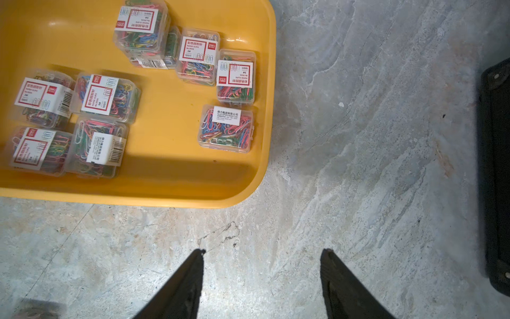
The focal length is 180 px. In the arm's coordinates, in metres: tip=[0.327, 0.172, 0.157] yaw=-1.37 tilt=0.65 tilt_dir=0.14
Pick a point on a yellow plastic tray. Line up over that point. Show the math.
Yellow plastic tray: at (57, 36)
Going straight down, the gripper lands at: (254, 220)
Error right in the picture ≈ -0.293 m
Error up in the picture ≈ 0.241 m
Picture right, in the arm's axes = (cos(yaw), sin(yaw)) = (cos(-1.37), sin(-1.37)) = (0.199, -0.980)
Picture up, in the arm's axes = (-sin(yaw), cos(yaw)) = (0.980, 0.199)
Move = error right × picture right + error up × picture up = -0.293 × (0.199, -0.980) + 0.241 × (0.980, 0.199) = (0.178, 0.335) m
Target = tip + move = (0.327, 0.172) + (0.178, 0.335) = (0.505, 0.507) m
Distance to move = √(0.178² + 0.335²) = 0.379 m
Lined up to begin with (within 0.02 m)? 0.379 ≥ 0.02, so no
